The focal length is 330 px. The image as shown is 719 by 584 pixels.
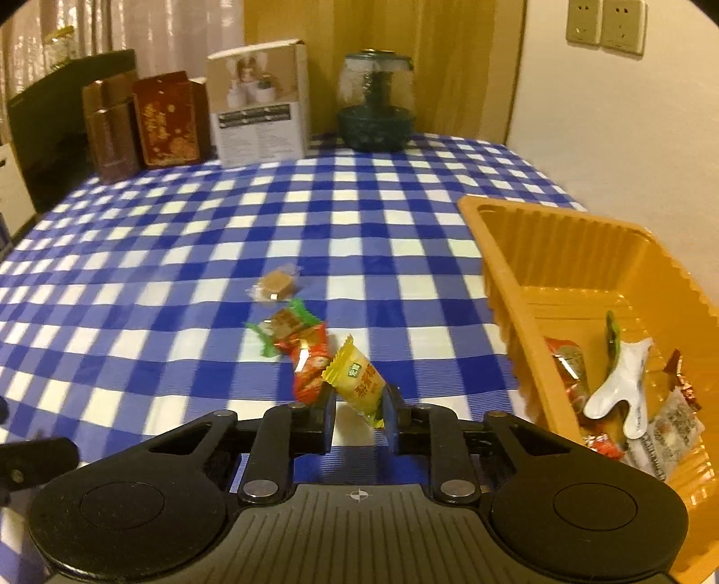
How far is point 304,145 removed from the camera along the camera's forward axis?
46.1cm

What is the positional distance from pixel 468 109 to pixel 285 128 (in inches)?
14.35

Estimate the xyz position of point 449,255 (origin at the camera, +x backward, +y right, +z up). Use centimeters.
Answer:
(-29.1, 8.2, 4.9)

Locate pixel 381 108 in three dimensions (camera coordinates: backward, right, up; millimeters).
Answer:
(-440, 35, 303)

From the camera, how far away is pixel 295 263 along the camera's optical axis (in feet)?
0.917

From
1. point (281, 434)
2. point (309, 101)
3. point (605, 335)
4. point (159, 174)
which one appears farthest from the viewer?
point (309, 101)

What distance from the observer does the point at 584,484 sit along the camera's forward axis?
50mm

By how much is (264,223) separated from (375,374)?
0.243 m

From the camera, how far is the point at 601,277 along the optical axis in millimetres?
253

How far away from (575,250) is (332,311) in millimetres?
212

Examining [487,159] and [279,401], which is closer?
[279,401]

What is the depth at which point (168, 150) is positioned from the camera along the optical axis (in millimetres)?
454

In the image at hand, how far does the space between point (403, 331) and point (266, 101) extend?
1.272ft

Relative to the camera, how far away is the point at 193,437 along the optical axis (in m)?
0.076

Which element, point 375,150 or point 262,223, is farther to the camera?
point 375,150

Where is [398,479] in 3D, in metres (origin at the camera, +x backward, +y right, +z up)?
(-0.151, 0.020, -0.084)

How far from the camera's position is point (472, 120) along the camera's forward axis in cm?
56.3

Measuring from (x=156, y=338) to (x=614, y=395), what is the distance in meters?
0.304

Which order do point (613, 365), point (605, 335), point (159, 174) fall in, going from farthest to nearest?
point (159, 174) → point (605, 335) → point (613, 365)

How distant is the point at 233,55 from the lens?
0.339 metres

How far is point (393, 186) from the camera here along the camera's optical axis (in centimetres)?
39.9

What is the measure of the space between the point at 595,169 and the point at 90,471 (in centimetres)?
55.4
